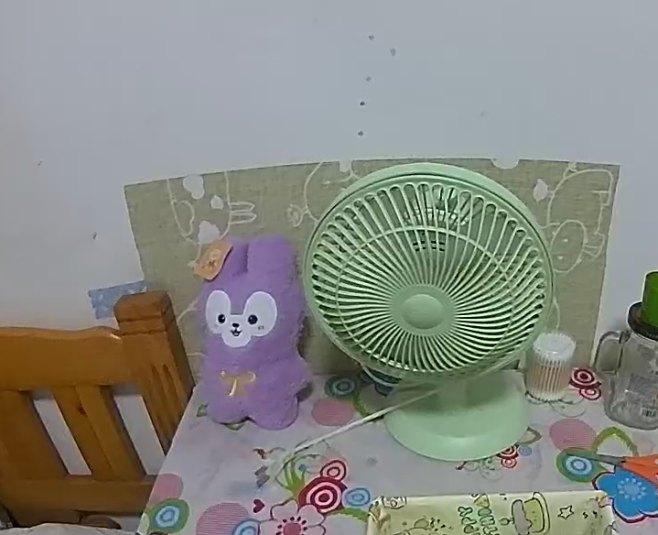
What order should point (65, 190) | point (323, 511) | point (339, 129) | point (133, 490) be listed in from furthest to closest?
point (133, 490), point (65, 190), point (339, 129), point (323, 511)

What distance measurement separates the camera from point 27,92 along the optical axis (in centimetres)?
62.8

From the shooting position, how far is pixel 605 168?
0.609 metres

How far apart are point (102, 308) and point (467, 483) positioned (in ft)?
1.764

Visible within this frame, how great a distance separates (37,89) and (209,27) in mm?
236

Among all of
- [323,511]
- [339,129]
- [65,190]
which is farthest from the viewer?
[65,190]

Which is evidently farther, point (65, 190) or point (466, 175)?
point (65, 190)

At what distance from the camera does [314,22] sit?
57.9cm

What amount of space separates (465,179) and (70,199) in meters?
0.517

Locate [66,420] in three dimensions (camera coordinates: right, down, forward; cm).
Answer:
(-42.7, 21.5, 80.8)

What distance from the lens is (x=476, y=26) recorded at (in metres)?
0.563

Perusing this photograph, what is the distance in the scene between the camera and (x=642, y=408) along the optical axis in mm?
565

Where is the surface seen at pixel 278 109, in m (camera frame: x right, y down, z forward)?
(-0.061, -0.181, 0.625)

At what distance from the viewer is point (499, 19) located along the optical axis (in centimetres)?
55.6

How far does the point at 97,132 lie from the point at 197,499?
450mm

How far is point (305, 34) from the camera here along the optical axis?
585mm

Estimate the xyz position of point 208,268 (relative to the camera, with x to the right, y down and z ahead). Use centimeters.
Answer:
(-14.5, -0.2, 66.9)

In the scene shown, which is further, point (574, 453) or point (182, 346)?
point (182, 346)

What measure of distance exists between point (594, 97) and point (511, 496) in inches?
17.73

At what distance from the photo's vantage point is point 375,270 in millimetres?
457

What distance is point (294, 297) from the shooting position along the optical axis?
0.654 metres

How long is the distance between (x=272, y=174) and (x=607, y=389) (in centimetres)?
49.9

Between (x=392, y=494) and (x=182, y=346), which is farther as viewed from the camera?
(x=182, y=346)
